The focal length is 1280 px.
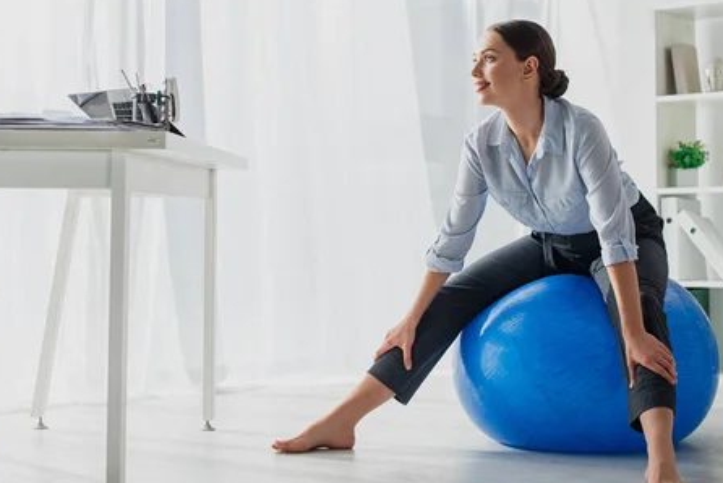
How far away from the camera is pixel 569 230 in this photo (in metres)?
2.83

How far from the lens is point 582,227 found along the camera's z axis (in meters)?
2.82

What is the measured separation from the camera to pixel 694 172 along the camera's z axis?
492 centimetres

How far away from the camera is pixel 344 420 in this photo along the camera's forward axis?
9.44 ft

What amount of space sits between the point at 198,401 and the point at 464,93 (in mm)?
1872

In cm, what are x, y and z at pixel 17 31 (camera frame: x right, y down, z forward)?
(-100, -61, 367)

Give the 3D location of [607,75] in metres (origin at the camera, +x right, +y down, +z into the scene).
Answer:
(0.99, -0.67, 5.17)

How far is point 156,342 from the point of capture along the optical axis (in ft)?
13.3

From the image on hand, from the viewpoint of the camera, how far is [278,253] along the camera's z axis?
443 cm

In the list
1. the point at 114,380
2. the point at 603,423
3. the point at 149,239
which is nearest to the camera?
the point at 114,380

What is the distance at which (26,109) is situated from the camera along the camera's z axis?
3.68 m

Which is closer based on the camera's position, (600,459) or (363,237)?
(600,459)

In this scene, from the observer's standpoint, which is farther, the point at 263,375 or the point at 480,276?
the point at 263,375

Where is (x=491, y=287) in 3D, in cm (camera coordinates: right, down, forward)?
(29, 10, 289)

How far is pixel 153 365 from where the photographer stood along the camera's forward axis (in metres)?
4.04

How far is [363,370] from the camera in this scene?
469 centimetres

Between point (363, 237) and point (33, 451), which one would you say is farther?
point (363, 237)

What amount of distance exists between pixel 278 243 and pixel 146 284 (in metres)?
0.57

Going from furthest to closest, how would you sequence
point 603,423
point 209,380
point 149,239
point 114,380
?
point 149,239 > point 209,380 > point 603,423 > point 114,380

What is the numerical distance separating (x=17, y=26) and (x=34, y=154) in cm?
152

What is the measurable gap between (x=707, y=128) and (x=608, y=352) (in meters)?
2.46

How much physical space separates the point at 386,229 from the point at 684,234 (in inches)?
43.1

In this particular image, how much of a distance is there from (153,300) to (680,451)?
184 cm
